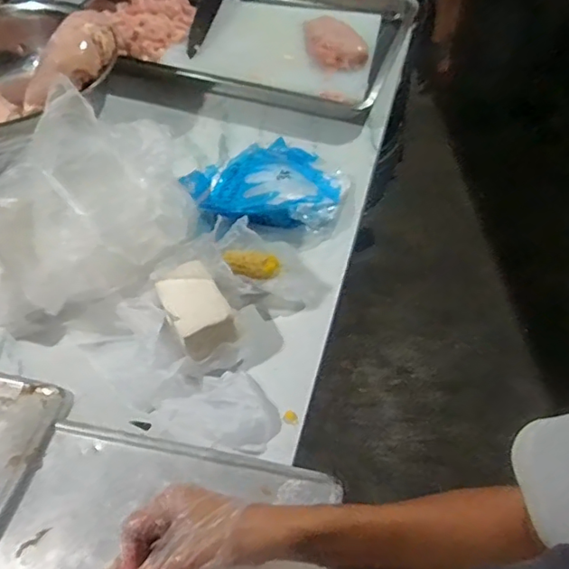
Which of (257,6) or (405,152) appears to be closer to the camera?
(257,6)

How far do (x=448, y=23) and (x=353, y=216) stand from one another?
2.891 ft

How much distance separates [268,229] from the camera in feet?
2.316

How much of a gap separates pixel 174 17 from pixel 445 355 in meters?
1.029

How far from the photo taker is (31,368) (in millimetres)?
582

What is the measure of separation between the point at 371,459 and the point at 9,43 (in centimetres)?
109.6

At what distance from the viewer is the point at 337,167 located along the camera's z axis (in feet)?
2.606

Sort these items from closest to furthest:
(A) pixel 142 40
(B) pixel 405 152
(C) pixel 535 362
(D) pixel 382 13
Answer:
(A) pixel 142 40
(D) pixel 382 13
(C) pixel 535 362
(B) pixel 405 152

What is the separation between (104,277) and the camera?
603mm

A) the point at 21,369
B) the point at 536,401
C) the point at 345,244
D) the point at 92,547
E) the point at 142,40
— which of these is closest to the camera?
the point at 92,547

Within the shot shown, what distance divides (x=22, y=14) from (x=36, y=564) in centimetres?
75.9

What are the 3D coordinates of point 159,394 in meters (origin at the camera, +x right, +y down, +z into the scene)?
(-0.128, 0.113, 0.554)

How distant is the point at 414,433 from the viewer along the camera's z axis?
50.32 inches

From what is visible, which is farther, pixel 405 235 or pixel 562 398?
pixel 405 235

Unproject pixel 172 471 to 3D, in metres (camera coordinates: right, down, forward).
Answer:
(-0.106, 0.178, 0.513)

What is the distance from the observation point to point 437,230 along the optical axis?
1833 millimetres

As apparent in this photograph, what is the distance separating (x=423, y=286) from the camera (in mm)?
1668

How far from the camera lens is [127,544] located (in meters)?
0.402

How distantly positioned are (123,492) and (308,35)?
2.657ft

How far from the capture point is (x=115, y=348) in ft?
1.937

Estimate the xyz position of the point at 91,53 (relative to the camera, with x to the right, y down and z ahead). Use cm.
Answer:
(-26.0, -31.1, 72.7)

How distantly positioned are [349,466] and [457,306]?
0.654 metres

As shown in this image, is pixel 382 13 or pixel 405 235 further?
pixel 405 235
